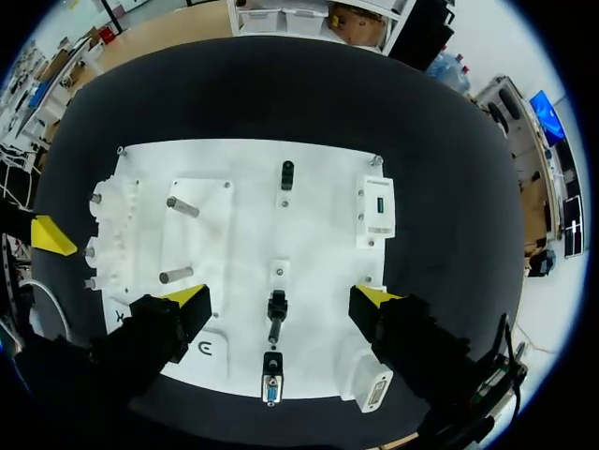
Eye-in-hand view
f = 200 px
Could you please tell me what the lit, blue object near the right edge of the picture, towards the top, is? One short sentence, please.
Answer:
It is a screen.
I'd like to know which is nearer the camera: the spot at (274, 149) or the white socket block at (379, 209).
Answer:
The white socket block at (379, 209).
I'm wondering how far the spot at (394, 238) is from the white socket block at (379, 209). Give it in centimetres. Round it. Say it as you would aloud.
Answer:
Five centimetres.
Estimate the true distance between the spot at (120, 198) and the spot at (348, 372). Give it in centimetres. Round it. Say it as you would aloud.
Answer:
Twenty-six centimetres.
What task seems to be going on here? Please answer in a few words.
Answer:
Plugging in connectors on a board.
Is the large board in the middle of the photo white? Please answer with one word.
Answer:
Yes
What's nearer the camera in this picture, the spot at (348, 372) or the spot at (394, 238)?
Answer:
The spot at (348, 372).
